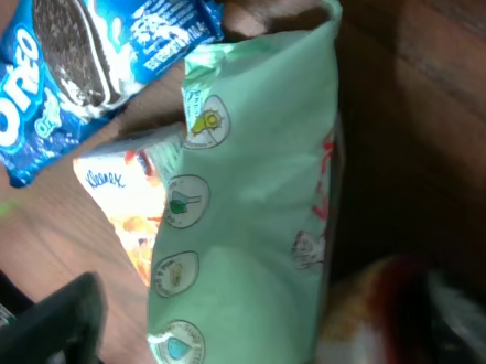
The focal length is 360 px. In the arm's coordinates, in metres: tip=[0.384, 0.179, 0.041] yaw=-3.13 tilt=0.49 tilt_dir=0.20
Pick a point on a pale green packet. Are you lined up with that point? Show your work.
Pale green packet: at (240, 241)
Where the gripper would land: (247, 295)
Error right in the picture: about -0.001 m
Error up in the picture: about 0.021 m
Picture right, in the arm's axes = (cos(yaw), sin(yaw)) = (cos(-3.13), sin(-3.13)) = (-1.000, -0.012)
Picture up, in the arm's axes = (-sin(yaw), cos(yaw)) = (0.012, -1.000)
Move = error right * picture right + error up * picture up = -0.001 * (-1.000, -0.012) + 0.021 * (0.012, -1.000) = (0.001, -0.021) m
New position = tip + move = (0.384, 0.179) + (0.001, -0.021) = (0.385, 0.158) m
Distance to move = sqrt(0.001^2 + (-0.021)^2) = 0.021 m
Lined up (within 0.02 m)? 0.021 >= 0.02, so no
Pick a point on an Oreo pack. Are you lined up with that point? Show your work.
Oreo pack: at (110, 21)
Where the gripper would land: (247, 295)
Error right in the picture: about -0.062 m
Error up in the picture: about 0.061 m
Picture right, in the arm's axes = (cos(yaw), sin(yaw)) = (cos(-3.13), sin(-3.13)) = (-1.000, -0.012)
Picture up, in the arm's axes = (-sin(yaw), cos(yaw)) = (0.012, -1.000)
Move = error right * picture right + error up * picture up = -0.062 * (-1.000, -0.012) + 0.061 * (0.012, -1.000) = (0.063, -0.060) m
New position = tip + move = (0.384, 0.179) + (0.063, -0.060) = (0.447, 0.119) m
Distance to move = sqrt(0.063^2 + (-0.060)^2) = 0.087 m
Lined up (within 0.02 m)? 0.087 >= 0.02, so no
